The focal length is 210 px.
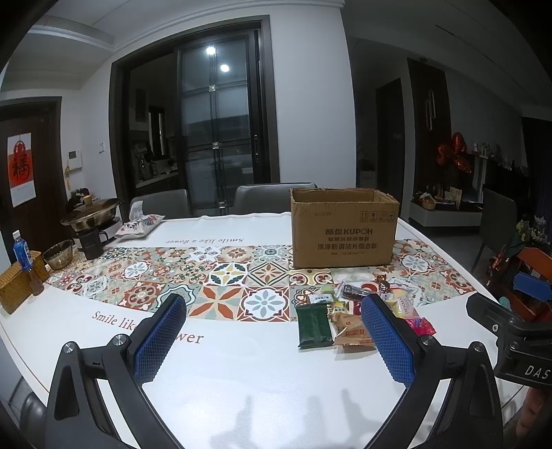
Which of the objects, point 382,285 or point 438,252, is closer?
point 382,285

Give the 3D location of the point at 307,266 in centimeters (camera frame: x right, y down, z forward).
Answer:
(7.6, 7.0, 46.3)

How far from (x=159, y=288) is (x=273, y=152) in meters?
1.32

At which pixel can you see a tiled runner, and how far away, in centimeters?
[193,276], 45.9 centimeters

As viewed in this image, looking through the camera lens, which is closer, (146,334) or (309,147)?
(146,334)

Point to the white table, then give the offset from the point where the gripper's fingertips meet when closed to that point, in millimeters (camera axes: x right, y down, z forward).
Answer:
(242, 376), offset (-41, 152, 101)

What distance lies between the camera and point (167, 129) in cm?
325.0

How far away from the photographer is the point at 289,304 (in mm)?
363

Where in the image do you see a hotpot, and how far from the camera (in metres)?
(91, 214), 0.588 metres

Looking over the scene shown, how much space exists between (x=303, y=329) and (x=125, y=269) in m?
0.50

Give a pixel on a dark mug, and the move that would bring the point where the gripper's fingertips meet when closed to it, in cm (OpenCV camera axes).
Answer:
(91,244), offset (-64.1, -0.3, 41.4)

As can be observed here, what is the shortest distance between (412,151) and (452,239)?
1253 millimetres

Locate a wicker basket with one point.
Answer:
[16,287]

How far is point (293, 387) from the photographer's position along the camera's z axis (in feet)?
0.70

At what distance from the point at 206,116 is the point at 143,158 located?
187.4cm

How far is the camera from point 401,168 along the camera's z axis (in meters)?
2.50

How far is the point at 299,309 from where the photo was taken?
1.116 feet

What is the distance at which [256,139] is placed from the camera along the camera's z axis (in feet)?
5.02

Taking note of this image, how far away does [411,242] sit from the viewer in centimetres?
54.5

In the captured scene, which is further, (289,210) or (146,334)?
(289,210)

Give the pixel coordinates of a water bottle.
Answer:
(22, 250)

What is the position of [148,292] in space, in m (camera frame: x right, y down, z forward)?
(-0.277, 0.127, 0.401)

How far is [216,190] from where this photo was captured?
68.34 inches
